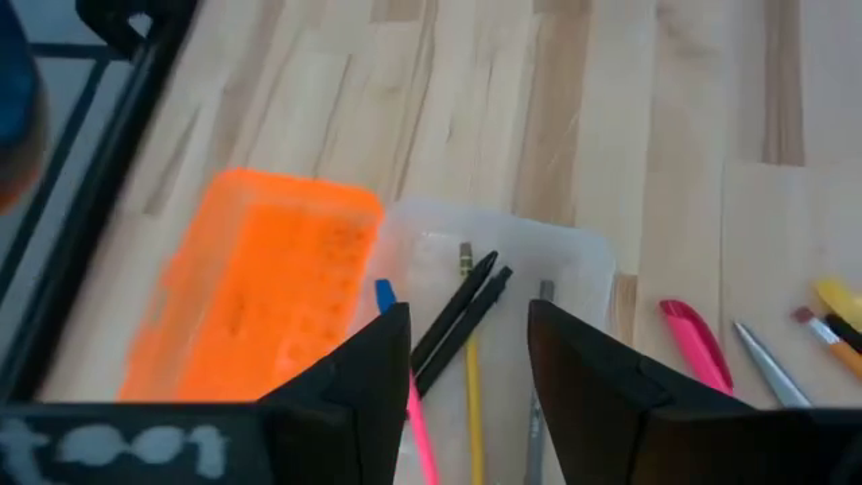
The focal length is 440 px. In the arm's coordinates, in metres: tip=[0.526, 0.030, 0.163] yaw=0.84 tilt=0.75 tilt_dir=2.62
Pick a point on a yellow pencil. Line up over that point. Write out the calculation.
Yellow pencil: pixel (472, 384)
Spot straight below the gripper: (505, 379)
Offset right in the picture: about -0.019 m
Offset up in the picture: about -0.003 m
Picture right, in the arm's axes = (cos(yaw), sin(yaw)) = (cos(0.84), sin(0.84)) = (0.667, 0.745)
Picture up, in the arm's axes = (-sin(yaw), cos(yaw)) = (-0.745, 0.667)
Move = offset right * picture right + offset up * picture up = -0.019 * (0.667, 0.745) + (-0.003) * (-0.745, 0.667) = (-0.010, -0.016) m
Goal = tip + move = (0.526, 0.030) + (-0.010, -0.016) = (0.516, 0.014) m
Distance to move = sqrt((-0.010)^2 + (-0.016)^2) = 0.019 m
Lined up already (within 0.02 m)? 0.019 < 0.02, so yes
